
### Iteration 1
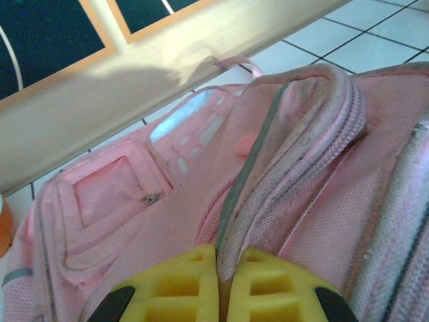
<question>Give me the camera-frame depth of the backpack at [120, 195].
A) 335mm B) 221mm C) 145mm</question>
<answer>A</answer>
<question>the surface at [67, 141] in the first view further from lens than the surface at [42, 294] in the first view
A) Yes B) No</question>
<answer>A</answer>

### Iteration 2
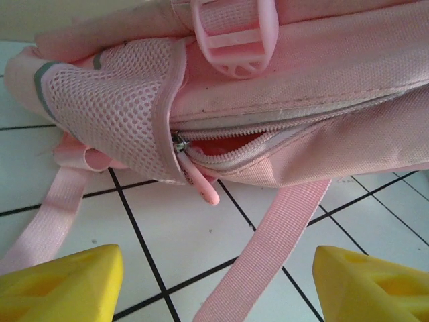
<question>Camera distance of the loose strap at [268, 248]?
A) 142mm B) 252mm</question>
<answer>A</answer>
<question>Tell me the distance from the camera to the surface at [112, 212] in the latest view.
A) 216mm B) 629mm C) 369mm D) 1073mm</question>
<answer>A</answer>
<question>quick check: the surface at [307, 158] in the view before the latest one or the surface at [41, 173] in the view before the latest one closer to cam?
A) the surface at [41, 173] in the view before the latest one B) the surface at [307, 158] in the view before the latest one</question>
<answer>B</answer>
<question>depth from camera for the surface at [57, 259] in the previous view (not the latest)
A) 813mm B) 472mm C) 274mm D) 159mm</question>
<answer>C</answer>
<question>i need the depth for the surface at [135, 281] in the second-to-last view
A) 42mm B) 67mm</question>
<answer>B</answer>
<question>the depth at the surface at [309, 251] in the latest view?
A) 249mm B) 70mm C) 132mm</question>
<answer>A</answer>
